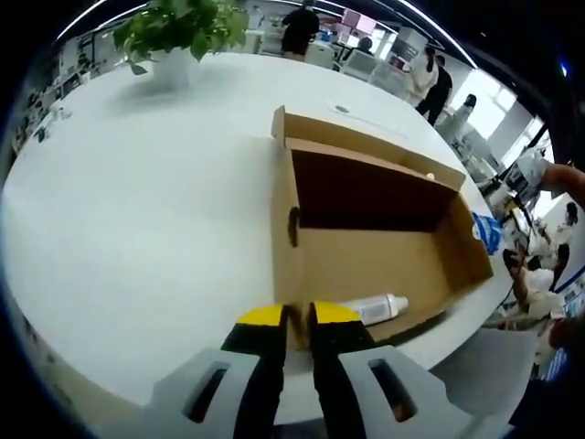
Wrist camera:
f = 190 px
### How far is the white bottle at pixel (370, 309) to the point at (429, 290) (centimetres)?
13.8 cm.

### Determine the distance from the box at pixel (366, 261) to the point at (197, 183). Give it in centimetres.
23.1 cm.

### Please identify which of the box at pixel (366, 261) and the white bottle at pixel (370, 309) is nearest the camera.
The white bottle.

